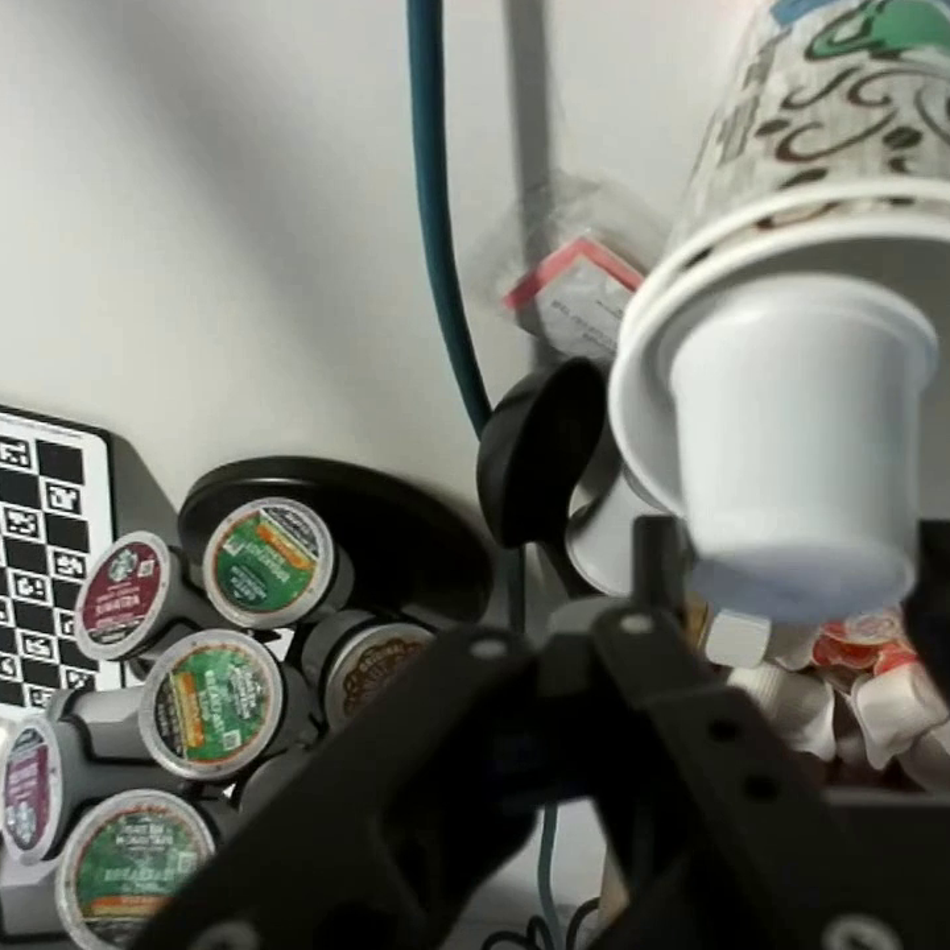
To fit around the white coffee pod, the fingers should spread 0.040 metres.
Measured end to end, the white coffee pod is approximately 0.058 metres.
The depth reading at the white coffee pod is 0.151 metres.
